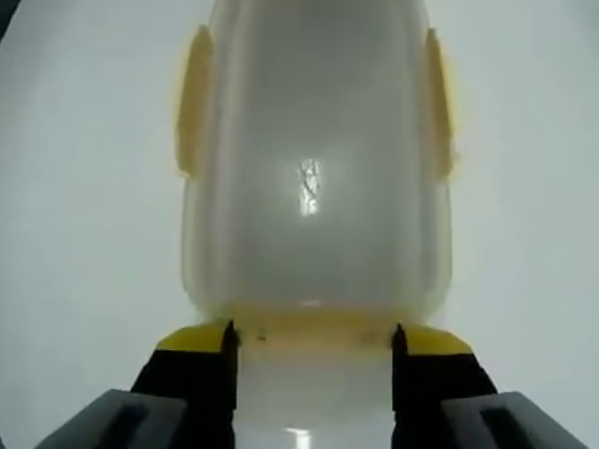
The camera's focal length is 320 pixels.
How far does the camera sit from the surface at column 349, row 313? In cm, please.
12.8 centimeters
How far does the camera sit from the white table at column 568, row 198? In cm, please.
12.7 centimeters
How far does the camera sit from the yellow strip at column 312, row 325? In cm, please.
12.9 centimeters
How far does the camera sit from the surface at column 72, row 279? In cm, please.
13.4 centimeters
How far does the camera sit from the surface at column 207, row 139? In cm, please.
13.0 centimeters
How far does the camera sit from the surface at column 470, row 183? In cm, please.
13.0 centimeters
